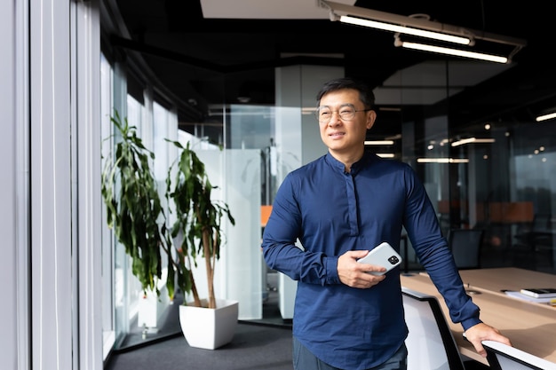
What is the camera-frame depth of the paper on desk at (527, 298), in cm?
277.2
